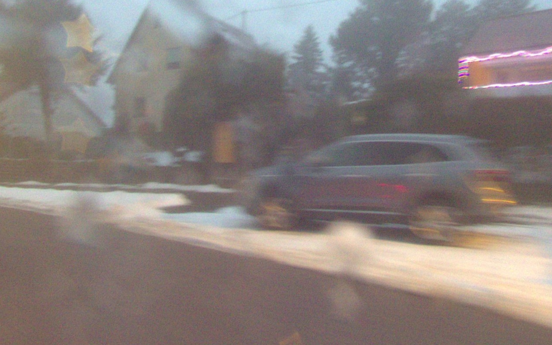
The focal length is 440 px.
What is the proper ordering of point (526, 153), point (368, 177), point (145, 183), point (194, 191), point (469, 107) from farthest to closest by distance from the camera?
point (145, 183)
point (194, 191)
point (469, 107)
point (526, 153)
point (368, 177)

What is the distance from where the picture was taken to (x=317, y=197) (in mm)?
7139

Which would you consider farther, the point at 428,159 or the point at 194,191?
the point at 194,191

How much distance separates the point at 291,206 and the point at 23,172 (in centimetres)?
1494

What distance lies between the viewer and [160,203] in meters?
10.2

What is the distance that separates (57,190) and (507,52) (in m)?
21.9

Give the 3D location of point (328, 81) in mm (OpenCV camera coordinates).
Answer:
(5340, -8915, 43761)

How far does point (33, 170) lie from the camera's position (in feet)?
58.9

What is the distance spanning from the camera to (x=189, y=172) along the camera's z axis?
554 inches

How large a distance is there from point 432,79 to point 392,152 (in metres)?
6.73

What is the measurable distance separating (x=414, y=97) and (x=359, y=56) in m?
28.1

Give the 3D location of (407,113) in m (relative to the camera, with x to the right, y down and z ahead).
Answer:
(3.27, -1.43, 10.70)

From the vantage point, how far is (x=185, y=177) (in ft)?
46.4

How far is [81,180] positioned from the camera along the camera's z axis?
651 inches

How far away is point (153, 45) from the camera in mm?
2708

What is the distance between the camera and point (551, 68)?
21.8m

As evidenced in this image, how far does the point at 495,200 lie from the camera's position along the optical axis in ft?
20.0

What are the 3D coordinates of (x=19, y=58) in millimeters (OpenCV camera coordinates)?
(-11897, -5138, 19927)

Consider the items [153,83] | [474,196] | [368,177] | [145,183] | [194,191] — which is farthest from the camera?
[153,83]

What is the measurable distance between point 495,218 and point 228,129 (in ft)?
28.0

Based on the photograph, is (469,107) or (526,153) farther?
(469,107)

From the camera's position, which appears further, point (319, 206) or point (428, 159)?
point (319, 206)

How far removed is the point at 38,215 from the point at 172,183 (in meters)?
4.81
